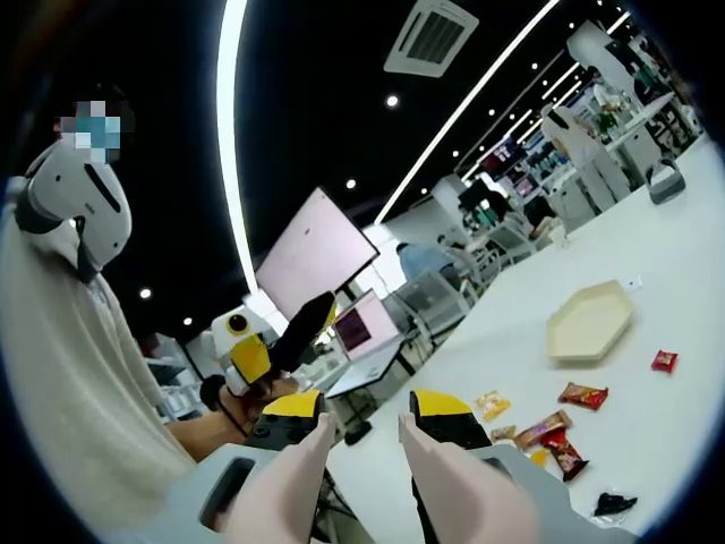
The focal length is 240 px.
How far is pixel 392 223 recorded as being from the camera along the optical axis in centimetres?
583.0

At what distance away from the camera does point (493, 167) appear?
2413 mm

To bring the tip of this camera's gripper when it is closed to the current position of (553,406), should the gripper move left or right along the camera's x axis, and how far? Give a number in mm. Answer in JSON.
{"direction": "right", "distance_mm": 274}

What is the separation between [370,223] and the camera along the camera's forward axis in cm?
559.8

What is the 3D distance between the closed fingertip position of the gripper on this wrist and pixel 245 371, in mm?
147

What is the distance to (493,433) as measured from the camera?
293 mm

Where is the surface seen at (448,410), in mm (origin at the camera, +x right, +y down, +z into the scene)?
(31, 50, 79)

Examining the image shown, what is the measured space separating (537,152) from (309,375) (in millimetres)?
6886

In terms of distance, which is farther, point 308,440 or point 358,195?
point 358,195

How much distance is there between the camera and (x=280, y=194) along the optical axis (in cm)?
308.2

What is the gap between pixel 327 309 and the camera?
0.732 feet

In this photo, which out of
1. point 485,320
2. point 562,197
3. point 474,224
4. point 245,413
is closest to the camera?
point 245,413

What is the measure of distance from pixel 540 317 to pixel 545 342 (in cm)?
11.9

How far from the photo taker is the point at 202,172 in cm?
185.9

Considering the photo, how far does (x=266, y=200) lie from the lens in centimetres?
298.0

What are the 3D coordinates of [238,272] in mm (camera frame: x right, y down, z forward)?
(-2281, -144, 3831)

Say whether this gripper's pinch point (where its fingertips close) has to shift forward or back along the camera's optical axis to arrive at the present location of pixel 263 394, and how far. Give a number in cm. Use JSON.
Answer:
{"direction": "forward", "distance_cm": 9.3}

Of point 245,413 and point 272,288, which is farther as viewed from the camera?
point 272,288

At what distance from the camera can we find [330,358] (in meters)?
2.411

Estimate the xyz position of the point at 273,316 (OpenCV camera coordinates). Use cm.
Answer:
(-186.8, 72.3, 451.6)

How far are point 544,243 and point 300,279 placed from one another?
6.629 feet

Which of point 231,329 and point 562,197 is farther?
point 562,197

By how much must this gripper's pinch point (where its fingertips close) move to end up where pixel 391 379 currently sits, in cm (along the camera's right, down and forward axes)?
(17.2, 68.5, 156.5)

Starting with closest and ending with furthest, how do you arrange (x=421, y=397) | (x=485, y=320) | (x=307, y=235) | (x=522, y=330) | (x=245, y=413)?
(x=421, y=397) → (x=245, y=413) → (x=522, y=330) → (x=485, y=320) → (x=307, y=235)

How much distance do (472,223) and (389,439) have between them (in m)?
4.489

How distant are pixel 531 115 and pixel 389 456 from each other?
7.536m

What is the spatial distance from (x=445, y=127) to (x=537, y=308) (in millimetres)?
3877
